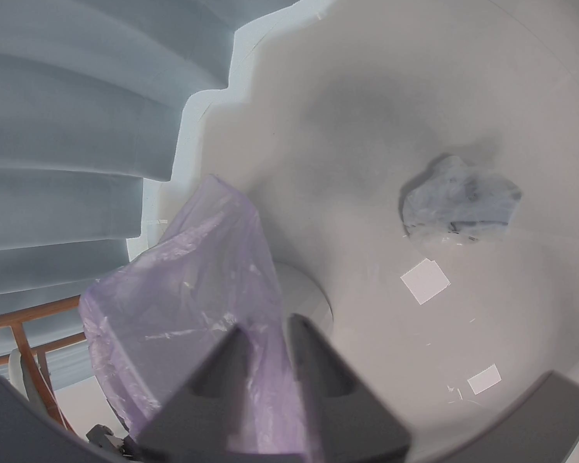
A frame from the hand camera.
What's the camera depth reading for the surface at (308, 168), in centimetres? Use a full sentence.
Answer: Along the camera's viewing axis, the surface at (308, 168) is 27.0 centimetres out.
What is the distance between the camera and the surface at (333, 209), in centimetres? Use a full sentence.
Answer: Along the camera's viewing axis, the surface at (333, 209) is 26.1 centimetres out.
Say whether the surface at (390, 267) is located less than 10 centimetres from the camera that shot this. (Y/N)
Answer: N
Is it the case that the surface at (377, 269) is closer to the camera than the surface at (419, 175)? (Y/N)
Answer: N
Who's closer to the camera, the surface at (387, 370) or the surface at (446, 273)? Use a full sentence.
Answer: Checking the surface at (387, 370) against the surface at (446, 273), the one with less depth is the surface at (446, 273).
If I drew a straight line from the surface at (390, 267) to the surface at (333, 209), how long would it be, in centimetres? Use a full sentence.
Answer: The estimated distance from the surface at (333, 209) to the surface at (390, 267) is 10.3 centimetres.
